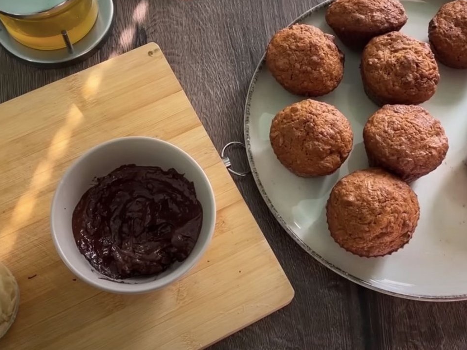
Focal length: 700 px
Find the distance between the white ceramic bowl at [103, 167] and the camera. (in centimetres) 52.3 cm
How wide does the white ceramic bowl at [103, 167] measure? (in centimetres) 11.8 cm
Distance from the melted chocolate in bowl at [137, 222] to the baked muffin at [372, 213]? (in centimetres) 18.2 cm
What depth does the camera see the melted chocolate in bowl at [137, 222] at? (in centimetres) 52.3 cm
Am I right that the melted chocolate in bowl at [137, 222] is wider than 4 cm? Yep
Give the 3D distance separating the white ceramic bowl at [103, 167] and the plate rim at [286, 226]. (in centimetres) 15.8 cm
